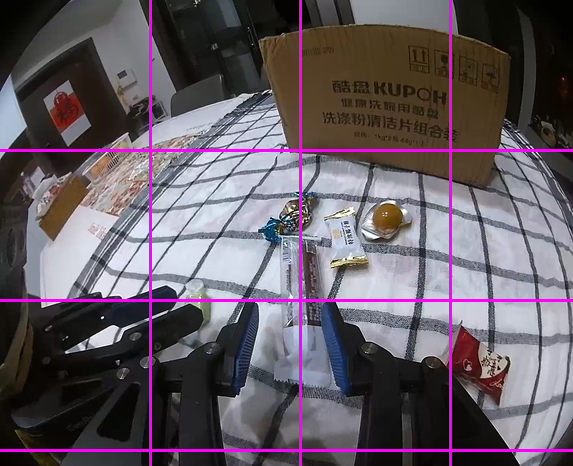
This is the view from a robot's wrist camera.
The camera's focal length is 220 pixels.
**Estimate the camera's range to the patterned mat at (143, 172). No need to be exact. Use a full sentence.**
Along the camera's viewing axis, the patterned mat at (143, 172) is 41 centimeters out.

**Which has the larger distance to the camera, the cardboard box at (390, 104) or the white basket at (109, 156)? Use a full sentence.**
Of the pair the cardboard box at (390, 104) and the white basket at (109, 156), the one farther out is the white basket.

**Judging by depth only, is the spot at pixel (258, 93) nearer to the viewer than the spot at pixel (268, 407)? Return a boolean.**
false

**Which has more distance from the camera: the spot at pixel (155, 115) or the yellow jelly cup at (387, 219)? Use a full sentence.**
As for the yellow jelly cup at (387, 219) and the spot at pixel (155, 115), the farther away is the spot at pixel (155, 115).

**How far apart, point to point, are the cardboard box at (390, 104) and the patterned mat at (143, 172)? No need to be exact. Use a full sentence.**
The real-world distance between the cardboard box at (390, 104) and the patterned mat at (143, 172) is approximately 50 centimeters.

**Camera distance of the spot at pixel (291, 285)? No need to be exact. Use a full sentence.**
The spot at pixel (291, 285) lies at roughly 14 centimeters from the camera.

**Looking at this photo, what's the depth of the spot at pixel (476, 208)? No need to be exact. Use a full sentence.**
The spot at pixel (476, 208) has a depth from the camera of 15 centimeters.

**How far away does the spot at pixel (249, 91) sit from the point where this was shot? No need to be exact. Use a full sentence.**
From the look of it, the spot at pixel (249, 91) is 142 centimeters from the camera.

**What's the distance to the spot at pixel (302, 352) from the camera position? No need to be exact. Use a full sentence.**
In this image, the depth of the spot at pixel (302, 352) is roughly 11 centimeters.

